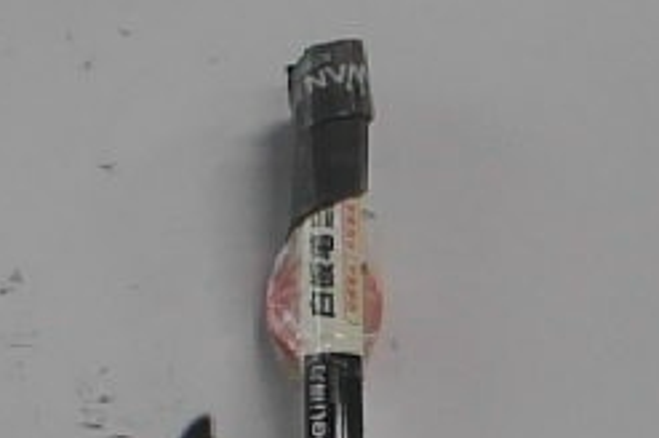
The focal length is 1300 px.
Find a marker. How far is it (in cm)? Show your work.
Pixel: (329, 78)
Opposite edges: (298, 321), (370, 320)
Span in the image = √((370 − 298)² + (321 − 320)²) = 72 px
Real span ≈ 1.8 cm
Distance from the camera = focal length × real span ÷ span in the image = 1300 × 1.8 ÷ 72 = 32.5 cm
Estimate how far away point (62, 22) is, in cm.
36.3
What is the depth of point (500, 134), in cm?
35.3
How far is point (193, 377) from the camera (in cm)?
34.1
